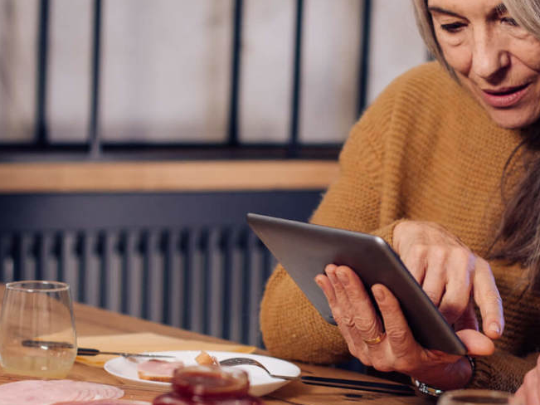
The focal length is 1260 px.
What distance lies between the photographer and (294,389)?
1.47 meters

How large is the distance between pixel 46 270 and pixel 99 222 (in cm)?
20

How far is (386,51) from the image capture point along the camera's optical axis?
4138 millimetres

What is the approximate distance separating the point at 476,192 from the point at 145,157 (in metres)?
1.82

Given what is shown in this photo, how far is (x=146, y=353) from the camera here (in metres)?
1.58

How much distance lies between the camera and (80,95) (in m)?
3.69

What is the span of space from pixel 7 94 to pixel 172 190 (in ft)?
1.73

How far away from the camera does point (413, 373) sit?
4.84ft

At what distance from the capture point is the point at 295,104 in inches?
151

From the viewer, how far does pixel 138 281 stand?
3.68 meters

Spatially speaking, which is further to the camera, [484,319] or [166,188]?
[166,188]

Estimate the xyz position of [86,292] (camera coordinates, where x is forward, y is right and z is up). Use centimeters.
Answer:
(361, -52, -25)

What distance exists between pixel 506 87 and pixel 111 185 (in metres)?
1.90

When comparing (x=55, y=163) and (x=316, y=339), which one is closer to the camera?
(x=316, y=339)

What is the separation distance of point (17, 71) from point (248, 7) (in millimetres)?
746

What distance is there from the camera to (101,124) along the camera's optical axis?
12.3 feet

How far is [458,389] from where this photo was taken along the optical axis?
150 cm

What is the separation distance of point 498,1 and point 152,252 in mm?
2121

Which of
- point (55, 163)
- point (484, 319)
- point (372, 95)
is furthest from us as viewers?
point (372, 95)

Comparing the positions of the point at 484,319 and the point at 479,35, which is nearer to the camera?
the point at 484,319

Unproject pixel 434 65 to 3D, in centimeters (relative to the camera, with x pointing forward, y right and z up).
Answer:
(201, 26, 22)

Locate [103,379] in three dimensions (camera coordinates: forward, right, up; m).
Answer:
(1.47, -0.19, -0.20)

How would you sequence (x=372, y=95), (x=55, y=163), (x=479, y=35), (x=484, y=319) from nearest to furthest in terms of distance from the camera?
1. (x=484, y=319)
2. (x=479, y=35)
3. (x=55, y=163)
4. (x=372, y=95)
